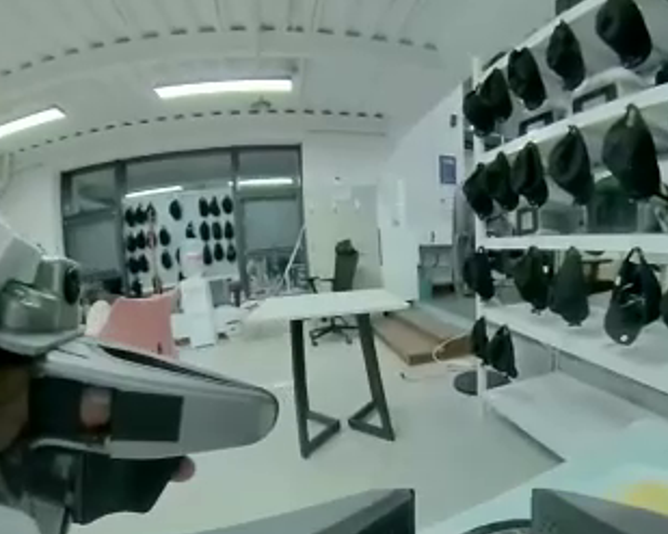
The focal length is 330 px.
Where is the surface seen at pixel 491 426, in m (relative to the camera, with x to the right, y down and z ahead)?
(0.827, 0.888, 1.521)

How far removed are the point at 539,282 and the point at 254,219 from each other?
4.419 meters

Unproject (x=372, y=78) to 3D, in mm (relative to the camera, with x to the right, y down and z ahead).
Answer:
(310, -2141, 3669)

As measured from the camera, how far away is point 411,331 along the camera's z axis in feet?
11.362

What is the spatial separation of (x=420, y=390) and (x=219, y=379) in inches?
89.78

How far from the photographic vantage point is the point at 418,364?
270.2cm

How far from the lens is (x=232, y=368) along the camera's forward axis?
332.3 cm

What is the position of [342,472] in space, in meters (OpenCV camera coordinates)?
(-0.019, 0.955, 1.410)

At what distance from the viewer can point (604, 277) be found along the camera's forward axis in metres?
1.911

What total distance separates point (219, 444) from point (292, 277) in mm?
4836

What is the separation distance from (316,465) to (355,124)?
447.7 centimetres

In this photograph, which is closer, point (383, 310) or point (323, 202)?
point (383, 310)

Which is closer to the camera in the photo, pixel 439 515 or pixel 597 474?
pixel 597 474

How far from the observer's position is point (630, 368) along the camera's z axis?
0.665 m

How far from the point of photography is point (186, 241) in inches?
192.20

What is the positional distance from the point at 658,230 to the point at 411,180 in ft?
13.758

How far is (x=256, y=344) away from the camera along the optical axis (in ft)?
13.570

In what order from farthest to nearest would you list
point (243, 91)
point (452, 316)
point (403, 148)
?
1. point (403, 148)
2. point (243, 91)
3. point (452, 316)

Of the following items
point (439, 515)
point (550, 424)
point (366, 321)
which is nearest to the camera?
point (439, 515)

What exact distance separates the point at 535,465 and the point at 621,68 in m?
1.732

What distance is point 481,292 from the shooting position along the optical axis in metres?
1.509

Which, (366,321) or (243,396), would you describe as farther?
(366,321)

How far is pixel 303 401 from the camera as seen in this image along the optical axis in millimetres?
1593
